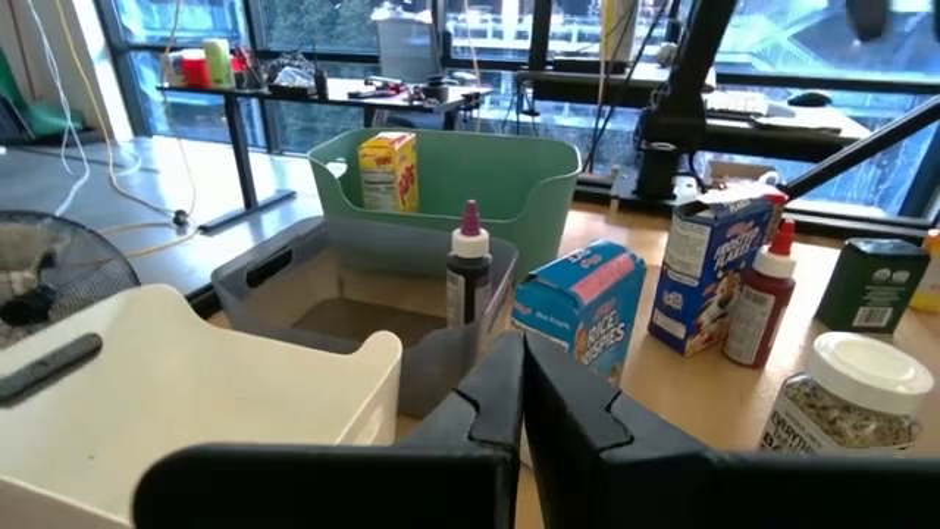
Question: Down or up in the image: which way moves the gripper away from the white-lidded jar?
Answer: up

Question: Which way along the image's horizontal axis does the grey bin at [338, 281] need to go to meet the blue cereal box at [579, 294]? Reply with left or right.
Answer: right

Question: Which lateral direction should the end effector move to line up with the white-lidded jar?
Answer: right

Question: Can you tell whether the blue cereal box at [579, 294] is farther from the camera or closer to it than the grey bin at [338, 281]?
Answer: closer

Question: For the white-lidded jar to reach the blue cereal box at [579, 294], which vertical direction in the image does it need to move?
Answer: up

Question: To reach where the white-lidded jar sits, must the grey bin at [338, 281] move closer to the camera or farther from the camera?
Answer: closer

